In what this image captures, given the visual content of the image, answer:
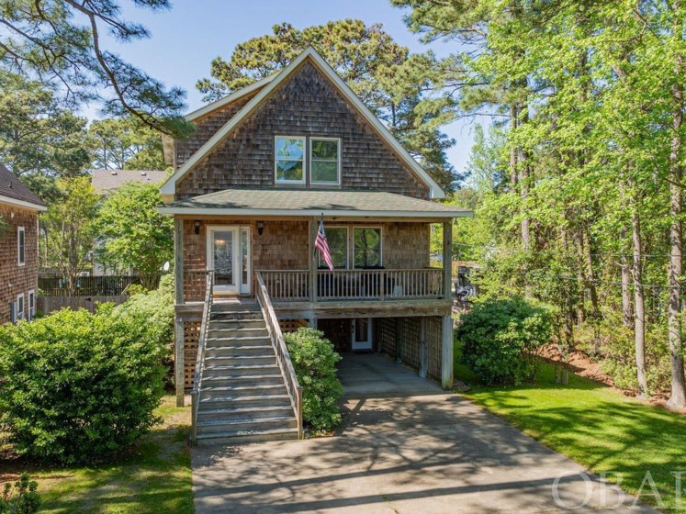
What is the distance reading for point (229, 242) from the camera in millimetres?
14997

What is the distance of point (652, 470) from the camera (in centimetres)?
853

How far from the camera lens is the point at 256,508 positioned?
275 inches

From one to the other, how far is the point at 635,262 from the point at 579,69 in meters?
6.28

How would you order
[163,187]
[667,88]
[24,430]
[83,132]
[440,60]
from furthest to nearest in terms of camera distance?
1. [83,132]
2. [440,60]
3. [163,187]
4. [667,88]
5. [24,430]

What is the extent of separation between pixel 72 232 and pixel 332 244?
69.1ft

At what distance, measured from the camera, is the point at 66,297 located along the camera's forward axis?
24.2m

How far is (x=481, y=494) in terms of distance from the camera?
756 centimetres

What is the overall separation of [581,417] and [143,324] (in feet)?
32.7

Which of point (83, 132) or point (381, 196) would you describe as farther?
point (83, 132)

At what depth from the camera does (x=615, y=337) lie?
15.0m

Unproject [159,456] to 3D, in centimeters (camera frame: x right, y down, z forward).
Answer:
(-338, 367, 884)

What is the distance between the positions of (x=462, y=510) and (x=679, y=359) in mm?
8449

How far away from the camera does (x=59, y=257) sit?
2954 cm

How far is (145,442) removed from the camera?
954 cm

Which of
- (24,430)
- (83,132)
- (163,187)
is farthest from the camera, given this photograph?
(83,132)

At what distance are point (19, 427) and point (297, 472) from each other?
463 cm

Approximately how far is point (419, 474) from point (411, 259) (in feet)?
29.6

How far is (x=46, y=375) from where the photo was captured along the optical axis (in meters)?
8.10

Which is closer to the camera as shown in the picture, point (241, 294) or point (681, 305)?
point (681, 305)

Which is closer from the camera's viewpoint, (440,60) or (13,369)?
(13,369)

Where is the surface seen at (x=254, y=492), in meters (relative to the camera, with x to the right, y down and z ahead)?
(-1.37, 3.64, 7.49)

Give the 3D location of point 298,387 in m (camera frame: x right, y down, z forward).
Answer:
(-0.91, 2.68, 9.95)
